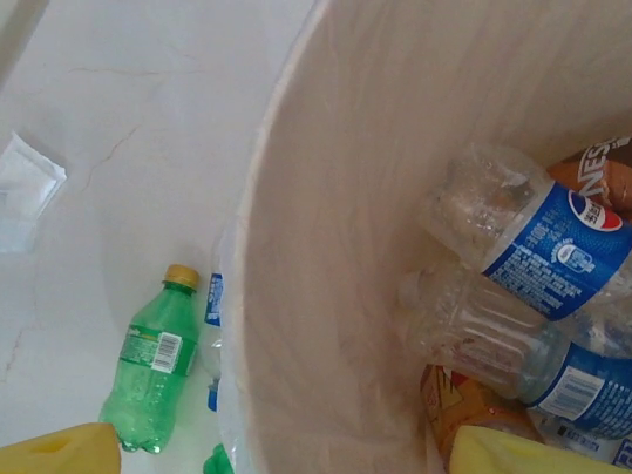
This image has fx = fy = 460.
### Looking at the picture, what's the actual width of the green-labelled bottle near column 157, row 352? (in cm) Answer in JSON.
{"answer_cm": 5.8}

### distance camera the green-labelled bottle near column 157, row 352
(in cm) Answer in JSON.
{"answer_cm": 37.6}

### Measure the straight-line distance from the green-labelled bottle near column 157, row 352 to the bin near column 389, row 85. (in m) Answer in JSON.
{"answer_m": 0.290}

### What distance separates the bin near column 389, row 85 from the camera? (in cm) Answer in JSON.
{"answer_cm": 15.2}

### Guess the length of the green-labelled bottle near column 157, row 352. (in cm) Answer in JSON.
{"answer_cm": 15.9}

